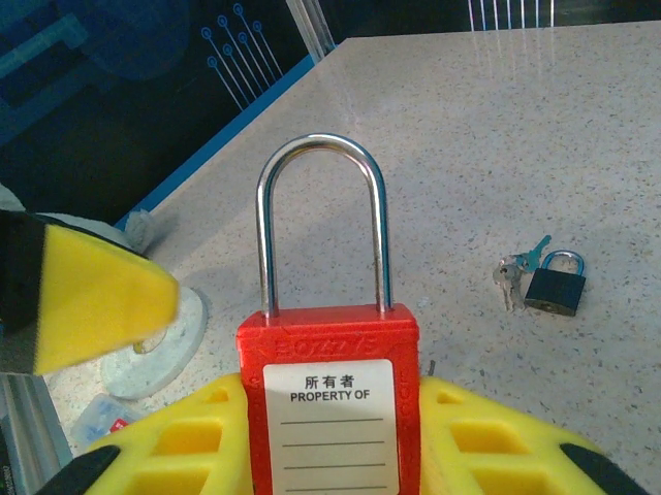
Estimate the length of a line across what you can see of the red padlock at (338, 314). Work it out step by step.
True size ≈ 3.5 cm
Endpoints: (251, 315), (411, 314)
Size in pixels = √((411 - 251)² + (315 - 314)²) = 160 px
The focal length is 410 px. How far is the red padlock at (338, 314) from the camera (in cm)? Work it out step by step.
Depth = focal length · true size / size in pixels = 410 · 3.5 / 160 = 9.0 cm
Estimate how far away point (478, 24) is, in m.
0.57
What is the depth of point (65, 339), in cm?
15.1
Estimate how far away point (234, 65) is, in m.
0.71
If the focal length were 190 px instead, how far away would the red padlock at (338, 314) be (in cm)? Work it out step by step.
Depth = focal length · true size / size in pixels = 190 · 3.5 / 160 = 4.2 cm
